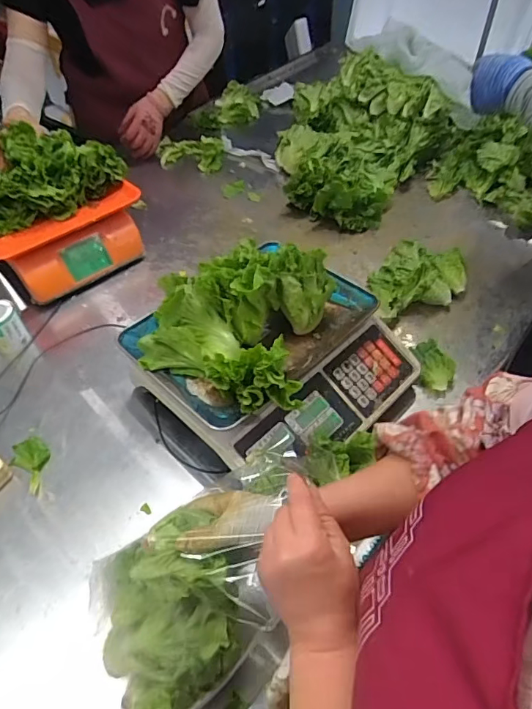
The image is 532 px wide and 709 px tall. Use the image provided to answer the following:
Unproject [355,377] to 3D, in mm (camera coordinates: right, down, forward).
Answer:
(126, 33, 680)

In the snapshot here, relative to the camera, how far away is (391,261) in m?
0.864

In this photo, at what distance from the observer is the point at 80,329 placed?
88.3cm

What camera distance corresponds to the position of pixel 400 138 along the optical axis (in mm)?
1093

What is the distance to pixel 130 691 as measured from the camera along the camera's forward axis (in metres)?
0.443

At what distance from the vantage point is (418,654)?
23.9 centimetres

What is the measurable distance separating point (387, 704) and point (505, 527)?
10.5 centimetres

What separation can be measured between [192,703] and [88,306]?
2.194 feet

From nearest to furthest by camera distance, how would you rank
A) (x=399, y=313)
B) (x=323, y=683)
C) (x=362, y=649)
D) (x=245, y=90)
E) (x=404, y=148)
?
(x=362, y=649) → (x=323, y=683) → (x=399, y=313) → (x=404, y=148) → (x=245, y=90)

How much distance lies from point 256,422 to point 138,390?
0.707ft

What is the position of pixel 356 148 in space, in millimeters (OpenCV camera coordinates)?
(207, -473, 1100)

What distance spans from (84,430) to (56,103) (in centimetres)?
201.7

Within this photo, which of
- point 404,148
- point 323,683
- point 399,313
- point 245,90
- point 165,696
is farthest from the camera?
point 245,90

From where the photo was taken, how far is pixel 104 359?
31.14 inches

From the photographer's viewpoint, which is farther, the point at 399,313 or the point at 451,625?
the point at 399,313

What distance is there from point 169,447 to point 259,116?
1.067 m

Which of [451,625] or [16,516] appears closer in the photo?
[451,625]

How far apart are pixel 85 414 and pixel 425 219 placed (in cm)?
78.2

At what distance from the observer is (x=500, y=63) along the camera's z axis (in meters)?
0.721

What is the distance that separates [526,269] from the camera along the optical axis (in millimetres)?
893

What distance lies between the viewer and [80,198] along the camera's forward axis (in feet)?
2.894

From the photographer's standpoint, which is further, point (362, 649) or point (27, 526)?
point (27, 526)

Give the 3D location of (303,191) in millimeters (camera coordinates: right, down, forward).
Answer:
(80, -344, 1014)
